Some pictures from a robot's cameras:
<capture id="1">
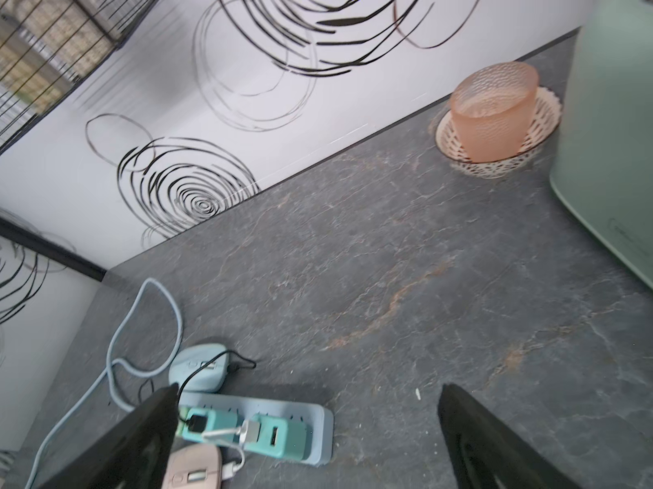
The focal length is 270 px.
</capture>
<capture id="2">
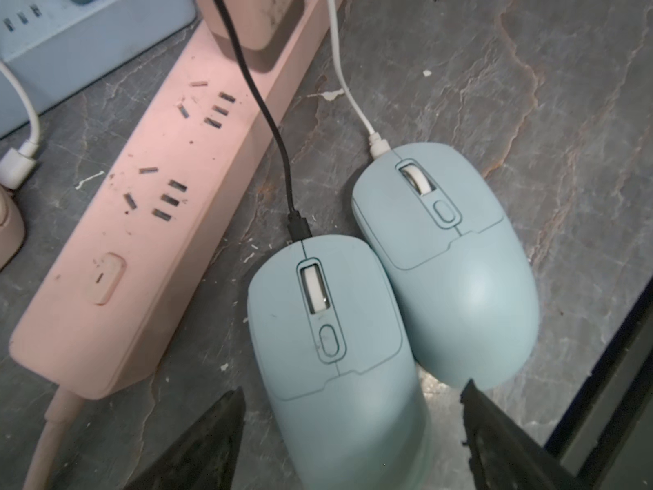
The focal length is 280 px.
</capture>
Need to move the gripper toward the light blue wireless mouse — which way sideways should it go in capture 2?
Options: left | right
right
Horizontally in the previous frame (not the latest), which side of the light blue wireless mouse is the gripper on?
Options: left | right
right
